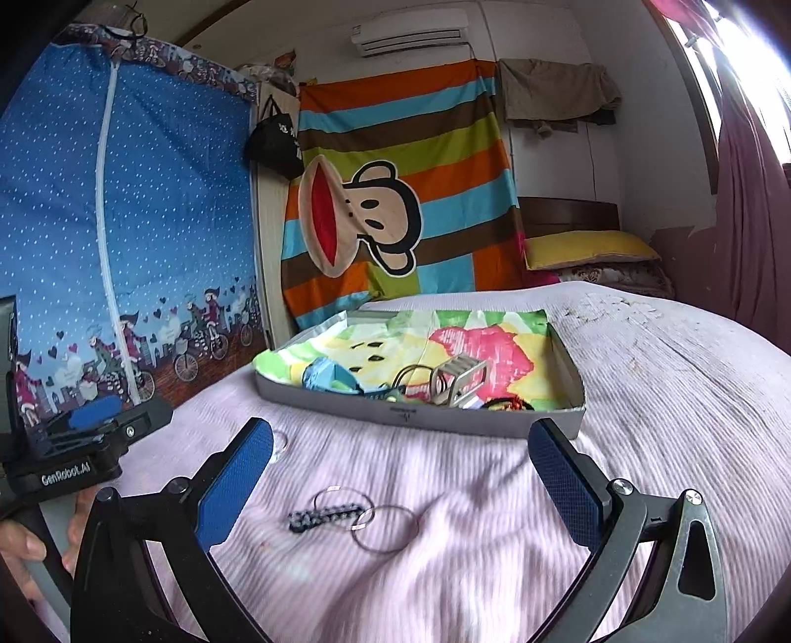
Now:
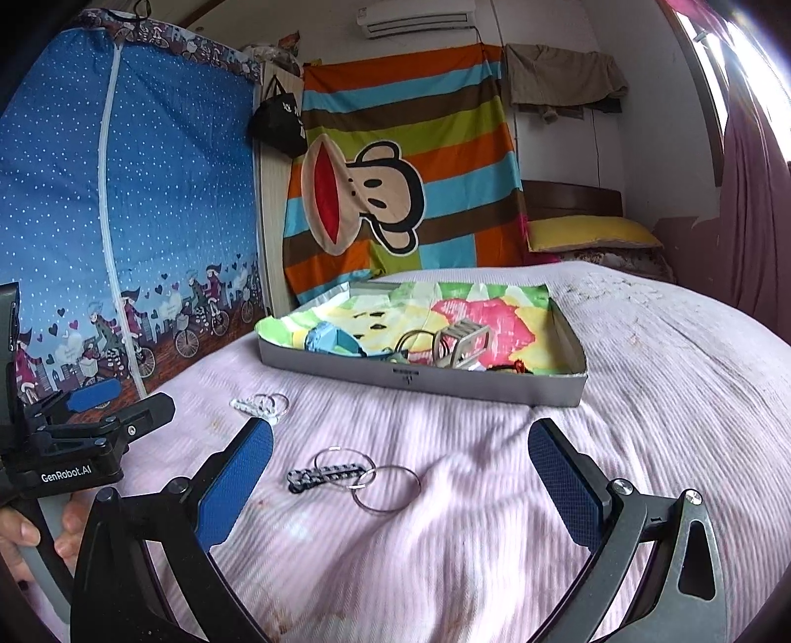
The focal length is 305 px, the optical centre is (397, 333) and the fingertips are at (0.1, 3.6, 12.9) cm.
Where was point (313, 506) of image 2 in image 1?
[314, 547]
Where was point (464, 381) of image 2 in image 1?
[462, 418]
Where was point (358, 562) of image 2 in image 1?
[358, 602]
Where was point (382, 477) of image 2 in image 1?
[381, 517]
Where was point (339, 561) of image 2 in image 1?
[339, 601]
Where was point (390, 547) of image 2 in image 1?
[389, 587]
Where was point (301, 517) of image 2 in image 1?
[302, 559]
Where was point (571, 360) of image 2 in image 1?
[570, 389]
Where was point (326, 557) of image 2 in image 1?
[327, 598]
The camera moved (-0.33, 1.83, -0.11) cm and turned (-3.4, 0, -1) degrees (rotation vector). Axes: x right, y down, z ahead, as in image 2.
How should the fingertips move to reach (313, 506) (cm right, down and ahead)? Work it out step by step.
In image 1: (314, 547)
Lens distortion: too large to triangulate
Depth ≈ 15.9 cm
Right of the camera ≈ -5.1 cm
Down from the camera ≈ 10.5 cm
From the fingertips = (right, down, depth) − fingertips = (-5.1, 10.5, 15.9) − (0.1, 3.6, 12.9) = (-5.2, 6.9, 3.0) cm
Would the fingertips close on that exact spot? no
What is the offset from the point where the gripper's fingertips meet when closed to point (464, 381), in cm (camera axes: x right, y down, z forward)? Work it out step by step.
In image 1: (462, 418)
Lens distortion: too large to triangulate
Depth ≈ 25.4 cm
Right of the camera ≈ 5.7 cm
Down from the camera ≈ 4.1 cm
From the fingertips = (right, down, depth) − fingertips = (5.7, 4.1, 25.4) − (0.1, 3.6, 12.9) = (5.6, 0.5, 12.5) cm
Would the fingertips close on that exact spot? no
